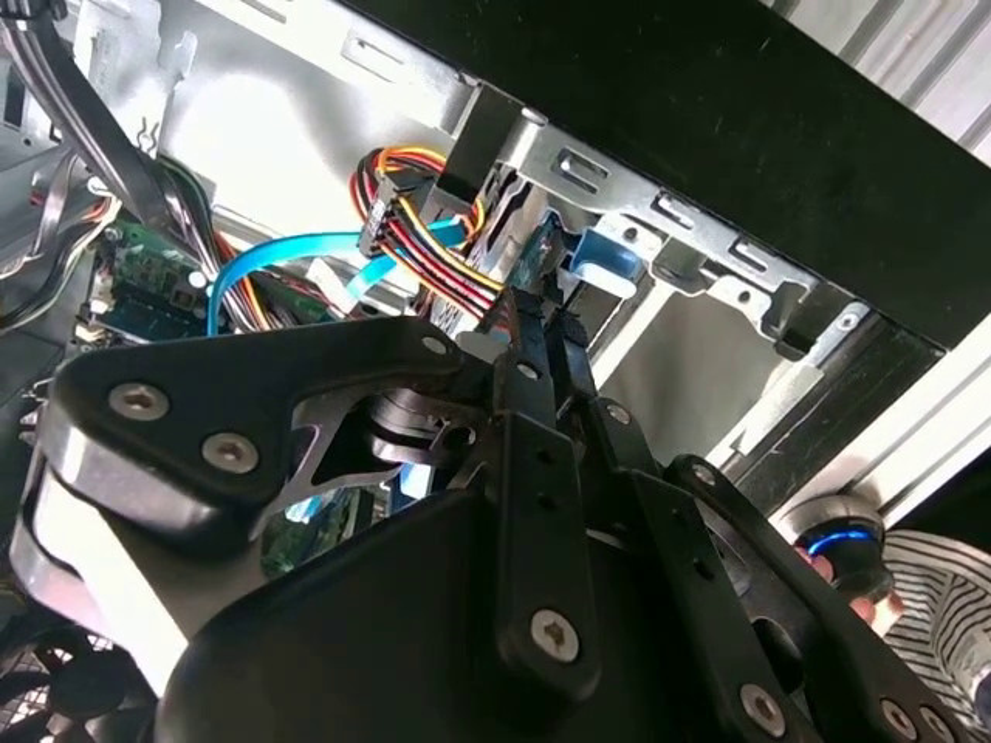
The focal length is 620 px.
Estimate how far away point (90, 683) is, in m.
0.328
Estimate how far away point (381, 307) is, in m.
0.324
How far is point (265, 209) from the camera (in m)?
0.304
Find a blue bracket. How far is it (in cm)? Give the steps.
Pixel: (596, 257)
Edge pixels: (574, 248), (637, 280)
Size in the image = sqrt((637 - 574)^2 + (280 - 248)^2) = 71 px
Physical size ≈ 1.7 cm
Distance from the camera = focal length * physical size / size in the image = 620 * 1.7 / 71 = 14.8 cm
